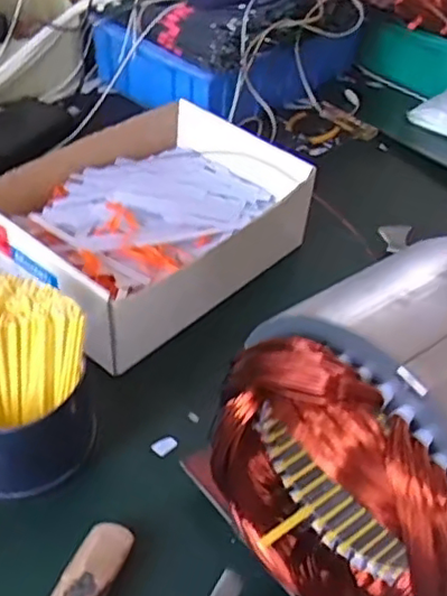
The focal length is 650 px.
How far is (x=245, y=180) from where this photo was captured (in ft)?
2.041

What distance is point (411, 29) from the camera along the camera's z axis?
0.839 m

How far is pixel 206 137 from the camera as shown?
0.636 metres

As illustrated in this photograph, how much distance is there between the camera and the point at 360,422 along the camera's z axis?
241 millimetres

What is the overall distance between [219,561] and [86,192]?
0.325m

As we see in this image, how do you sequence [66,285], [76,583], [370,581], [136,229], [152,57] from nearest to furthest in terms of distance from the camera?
[370,581]
[76,583]
[66,285]
[136,229]
[152,57]

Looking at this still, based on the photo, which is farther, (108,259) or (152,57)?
(152,57)

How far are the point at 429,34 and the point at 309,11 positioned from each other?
0.691 ft

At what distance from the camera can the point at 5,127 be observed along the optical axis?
769mm

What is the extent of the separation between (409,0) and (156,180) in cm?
45.3

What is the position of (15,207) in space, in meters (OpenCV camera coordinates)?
(-0.172, -0.074, 0.548)

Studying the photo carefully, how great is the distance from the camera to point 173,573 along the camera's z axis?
1.332 feet

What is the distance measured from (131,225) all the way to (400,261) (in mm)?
268

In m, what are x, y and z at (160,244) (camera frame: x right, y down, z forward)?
(-0.050, -0.042, 0.529)

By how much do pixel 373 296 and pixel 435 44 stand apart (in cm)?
62.7

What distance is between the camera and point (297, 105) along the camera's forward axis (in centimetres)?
84.4

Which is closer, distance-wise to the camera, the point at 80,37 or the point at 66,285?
the point at 66,285

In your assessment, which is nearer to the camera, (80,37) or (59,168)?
(59,168)

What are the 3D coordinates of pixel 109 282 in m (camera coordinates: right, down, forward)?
(-0.087, -0.011, 0.499)

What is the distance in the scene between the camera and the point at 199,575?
0.407 metres

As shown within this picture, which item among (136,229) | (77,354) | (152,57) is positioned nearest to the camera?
(77,354)

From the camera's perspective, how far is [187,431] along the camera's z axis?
1.517 feet

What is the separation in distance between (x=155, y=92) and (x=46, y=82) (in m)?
0.151
